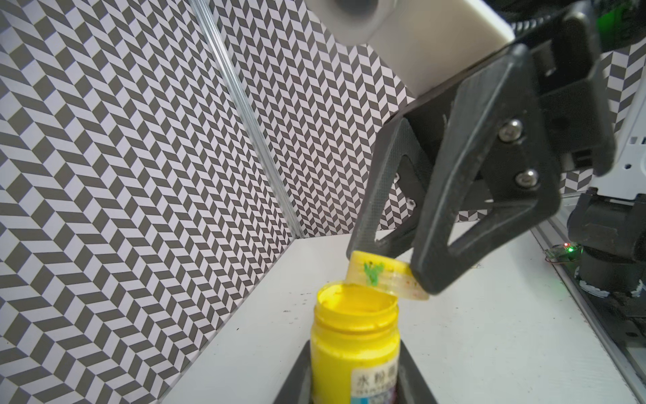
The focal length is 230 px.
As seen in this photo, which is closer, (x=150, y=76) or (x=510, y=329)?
(x=510, y=329)

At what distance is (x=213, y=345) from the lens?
19.75 inches

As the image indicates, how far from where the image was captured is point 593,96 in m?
0.081

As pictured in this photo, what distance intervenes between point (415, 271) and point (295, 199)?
770 millimetres

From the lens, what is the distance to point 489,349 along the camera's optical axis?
32.8 cm

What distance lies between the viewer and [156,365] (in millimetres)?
439

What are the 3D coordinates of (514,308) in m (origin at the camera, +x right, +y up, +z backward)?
(0.279, -0.137, -0.368)

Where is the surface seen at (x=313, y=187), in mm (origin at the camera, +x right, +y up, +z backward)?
(-99, 97, -774)

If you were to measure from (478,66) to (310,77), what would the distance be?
0.617 m

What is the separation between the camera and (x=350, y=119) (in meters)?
0.637

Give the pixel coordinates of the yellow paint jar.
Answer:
(352, 336)

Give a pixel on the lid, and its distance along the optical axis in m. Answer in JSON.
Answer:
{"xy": [384, 276], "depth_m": 0.079}

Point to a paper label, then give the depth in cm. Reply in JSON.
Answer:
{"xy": [375, 383], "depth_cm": 6.7}

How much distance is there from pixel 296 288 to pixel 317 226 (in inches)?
11.65

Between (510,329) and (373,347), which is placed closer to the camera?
(373,347)

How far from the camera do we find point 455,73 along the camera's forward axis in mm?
112

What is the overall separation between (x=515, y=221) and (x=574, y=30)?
63mm

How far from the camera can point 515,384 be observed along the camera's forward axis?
28.5 centimetres

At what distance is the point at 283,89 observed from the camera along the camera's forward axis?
25.74 inches

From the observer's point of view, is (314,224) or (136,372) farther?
(314,224)
